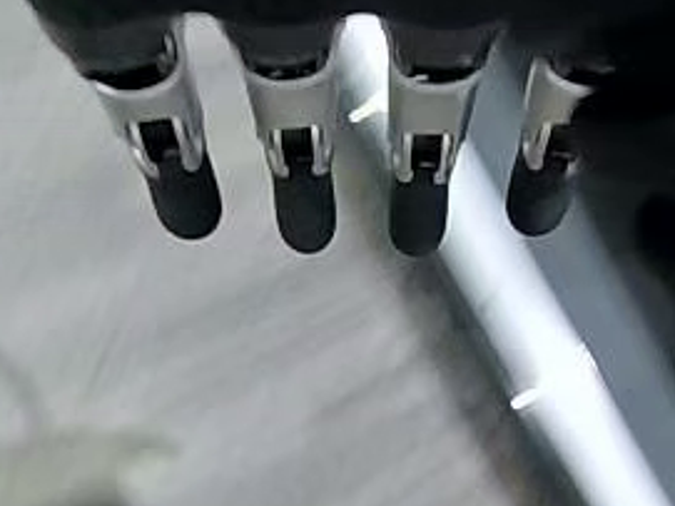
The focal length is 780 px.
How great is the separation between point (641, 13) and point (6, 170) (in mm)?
652

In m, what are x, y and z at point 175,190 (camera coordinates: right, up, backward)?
(-0.035, 0.013, -0.181)

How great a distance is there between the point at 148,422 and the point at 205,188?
0.453 meters

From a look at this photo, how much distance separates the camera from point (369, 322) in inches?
26.64

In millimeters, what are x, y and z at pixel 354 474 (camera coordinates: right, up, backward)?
(13, -182, -622)

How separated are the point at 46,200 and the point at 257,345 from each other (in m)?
0.193

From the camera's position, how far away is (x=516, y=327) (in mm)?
551

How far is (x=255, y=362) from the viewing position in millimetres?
637

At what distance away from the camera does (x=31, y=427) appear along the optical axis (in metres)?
0.577

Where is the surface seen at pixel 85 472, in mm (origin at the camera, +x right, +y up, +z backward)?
(-186, -162, -573)

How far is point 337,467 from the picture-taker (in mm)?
620

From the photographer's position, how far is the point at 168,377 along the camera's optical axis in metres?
0.615

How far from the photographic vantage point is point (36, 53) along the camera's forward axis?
0.692 metres

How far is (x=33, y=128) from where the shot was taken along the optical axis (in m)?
0.667

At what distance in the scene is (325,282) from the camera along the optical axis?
2.231ft
